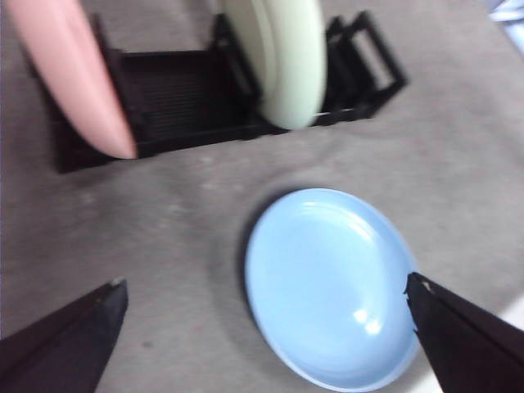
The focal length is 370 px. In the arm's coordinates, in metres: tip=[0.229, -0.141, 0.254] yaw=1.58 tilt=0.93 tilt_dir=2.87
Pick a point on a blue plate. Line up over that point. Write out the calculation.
Blue plate: at (330, 265)
Going straight down, the gripper lands at: (171, 363)
Error right in the picture ≈ 0.152 m
Error up in the picture ≈ 0.099 m
Picture right, in the arm's axes = (cos(yaw), sin(yaw)) = (cos(1.58), sin(1.58)) = (-0.009, 1.000)
Picture up, in the arm's axes = (-sin(yaw), cos(yaw)) = (-1.000, -0.009)
Move = error right * picture right + error up * picture up = 0.152 * (-0.009, 1.000) + 0.099 * (-1.000, -0.009) = (-0.100, 0.151) m
New position = tip + move = (0.229, -0.141) + (-0.100, 0.151) = (0.129, 0.010) m
Length of the move = sqrt((-0.100)^2 + 0.151^2) = 0.181 m
Already lined up (within 0.02 m)? 0.181 >= 0.02, so no
